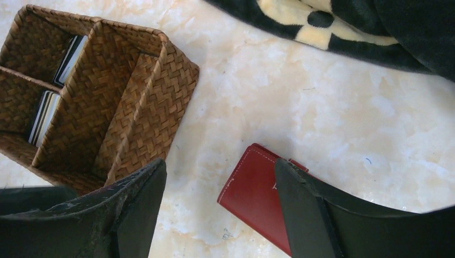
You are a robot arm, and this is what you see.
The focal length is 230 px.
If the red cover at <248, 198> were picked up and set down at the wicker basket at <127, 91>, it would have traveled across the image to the left.
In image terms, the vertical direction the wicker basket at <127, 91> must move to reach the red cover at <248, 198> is down.
